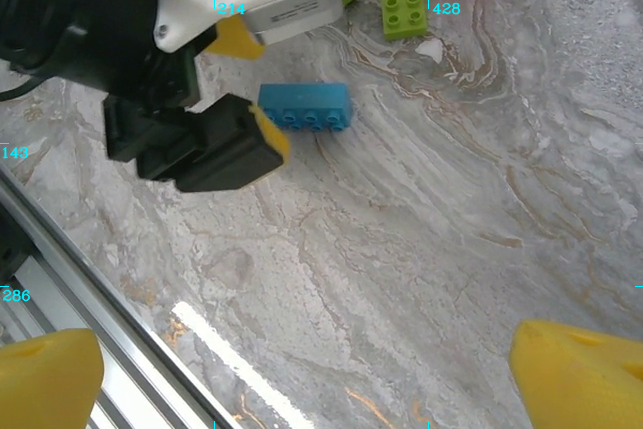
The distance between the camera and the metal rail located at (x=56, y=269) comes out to 34cm.
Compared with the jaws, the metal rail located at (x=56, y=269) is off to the left.
